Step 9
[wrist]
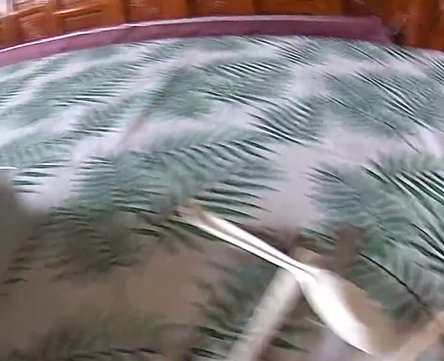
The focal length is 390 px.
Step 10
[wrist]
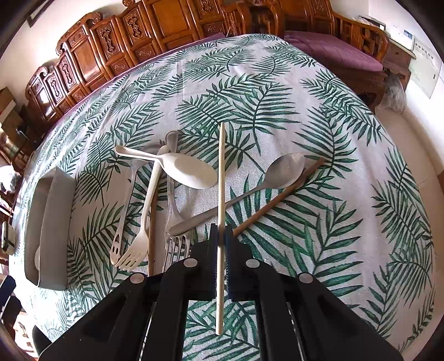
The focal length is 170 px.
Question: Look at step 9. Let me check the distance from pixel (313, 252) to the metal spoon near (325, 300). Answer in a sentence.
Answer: A straight line from pixel (313, 252) to the metal spoon near (325, 300) would be 0.055 m long.

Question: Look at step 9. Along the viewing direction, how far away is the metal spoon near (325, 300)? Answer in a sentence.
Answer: The range from the camera to the metal spoon near (325, 300) is 0.199 m.

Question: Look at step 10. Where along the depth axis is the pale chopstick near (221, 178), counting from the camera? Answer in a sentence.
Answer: The distance from the camera to the pale chopstick near (221, 178) comes out to 0.153 m.

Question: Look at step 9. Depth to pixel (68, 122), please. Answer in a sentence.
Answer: The distance from the camera to pixel (68, 122) is 0.439 m.

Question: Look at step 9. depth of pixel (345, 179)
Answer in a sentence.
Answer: The depth of pixel (345, 179) is 0.309 m.

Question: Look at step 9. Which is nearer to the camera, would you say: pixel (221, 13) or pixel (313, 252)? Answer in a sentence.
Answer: For pixel (221, 13) versus pixel (313, 252), closer to the camera is pixel (313, 252).

